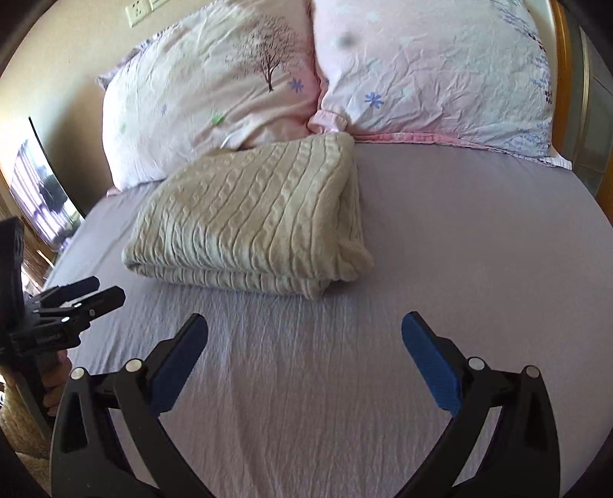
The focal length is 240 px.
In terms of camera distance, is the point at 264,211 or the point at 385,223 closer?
the point at 264,211

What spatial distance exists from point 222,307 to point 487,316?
207 millimetres

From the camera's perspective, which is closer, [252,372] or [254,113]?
[252,372]

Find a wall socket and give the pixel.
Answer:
(139, 12)

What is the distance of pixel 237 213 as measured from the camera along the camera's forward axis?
165 millimetres

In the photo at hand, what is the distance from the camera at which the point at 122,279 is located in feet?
0.772

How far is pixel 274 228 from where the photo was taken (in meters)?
0.147

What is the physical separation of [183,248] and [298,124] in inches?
10.50

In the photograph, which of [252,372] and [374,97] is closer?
[252,372]

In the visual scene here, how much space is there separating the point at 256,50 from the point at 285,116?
122mm

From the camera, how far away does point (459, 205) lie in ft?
0.662

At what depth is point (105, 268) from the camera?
0.263 meters

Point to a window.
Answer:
(38, 192)

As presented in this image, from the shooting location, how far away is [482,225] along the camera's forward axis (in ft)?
0.588

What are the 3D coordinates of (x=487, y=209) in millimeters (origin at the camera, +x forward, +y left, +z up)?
(190, -190, 43)

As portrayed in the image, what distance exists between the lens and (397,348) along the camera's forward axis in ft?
0.435

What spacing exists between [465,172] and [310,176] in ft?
0.694

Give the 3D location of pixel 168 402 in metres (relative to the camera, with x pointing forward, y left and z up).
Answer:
(0.062, 0.050, -0.055)

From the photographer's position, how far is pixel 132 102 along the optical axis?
0.979 ft
